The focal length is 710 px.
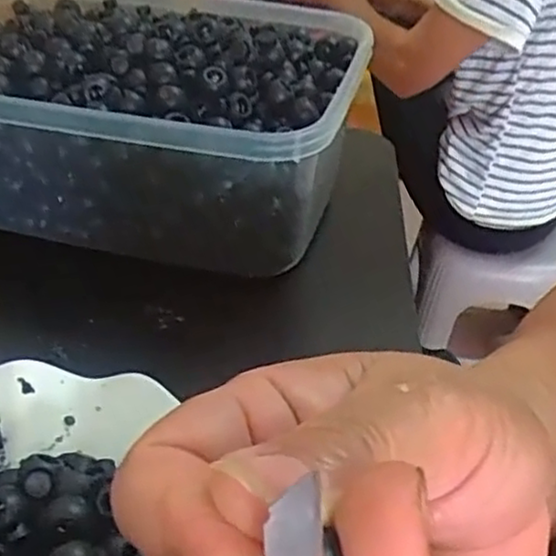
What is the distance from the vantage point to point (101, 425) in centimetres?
27.2

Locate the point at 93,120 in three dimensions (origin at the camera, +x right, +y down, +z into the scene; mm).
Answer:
(-83, -71, 323)

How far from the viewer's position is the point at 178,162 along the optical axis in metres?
0.330

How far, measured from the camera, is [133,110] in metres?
0.327

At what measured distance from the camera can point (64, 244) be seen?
15.37 inches

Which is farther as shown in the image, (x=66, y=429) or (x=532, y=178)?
(x=532, y=178)

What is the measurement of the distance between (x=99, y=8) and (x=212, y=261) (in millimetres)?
197

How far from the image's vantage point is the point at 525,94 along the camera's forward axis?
972 millimetres

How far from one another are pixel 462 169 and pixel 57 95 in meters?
0.829

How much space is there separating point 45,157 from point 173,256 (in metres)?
0.080

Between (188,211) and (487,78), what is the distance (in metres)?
0.785

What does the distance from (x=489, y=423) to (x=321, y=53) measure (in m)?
0.313

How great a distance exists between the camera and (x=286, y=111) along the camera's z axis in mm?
365

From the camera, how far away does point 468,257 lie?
114.0 centimetres

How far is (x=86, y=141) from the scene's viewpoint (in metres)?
0.333

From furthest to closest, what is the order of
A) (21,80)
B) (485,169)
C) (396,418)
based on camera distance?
1. (485,169)
2. (21,80)
3. (396,418)

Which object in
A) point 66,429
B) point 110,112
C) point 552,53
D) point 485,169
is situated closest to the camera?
point 66,429

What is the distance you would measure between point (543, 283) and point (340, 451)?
1091 mm

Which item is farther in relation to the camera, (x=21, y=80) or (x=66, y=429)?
(x=21, y=80)

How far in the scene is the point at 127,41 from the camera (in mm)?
361

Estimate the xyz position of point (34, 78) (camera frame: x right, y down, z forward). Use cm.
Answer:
(-12.0, -9.8, 35.5)

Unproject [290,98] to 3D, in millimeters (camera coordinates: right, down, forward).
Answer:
(6, -91, 367)

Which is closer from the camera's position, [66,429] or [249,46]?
[66,429]
